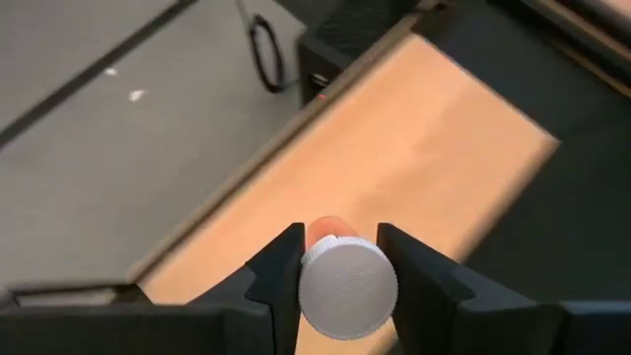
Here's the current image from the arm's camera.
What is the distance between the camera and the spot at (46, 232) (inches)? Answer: 47.4
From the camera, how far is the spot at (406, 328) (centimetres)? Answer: 8.6
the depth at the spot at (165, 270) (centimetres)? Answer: 30.1
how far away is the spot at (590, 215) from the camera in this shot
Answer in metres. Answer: 0.352
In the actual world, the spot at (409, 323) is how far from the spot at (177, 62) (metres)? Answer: 1.543
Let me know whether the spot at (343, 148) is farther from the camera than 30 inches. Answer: no
